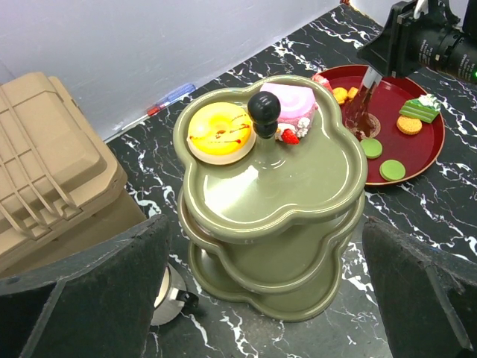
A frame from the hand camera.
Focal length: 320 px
Query: If the arm jogs its gripper a bit to the right in the camera image, does that move it away from or toward the yellow donut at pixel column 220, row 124?
Result: away from
Query: When packing items in order from the camera's right side to its left side, would the gripper be packed after the yellow donut?
Result: no
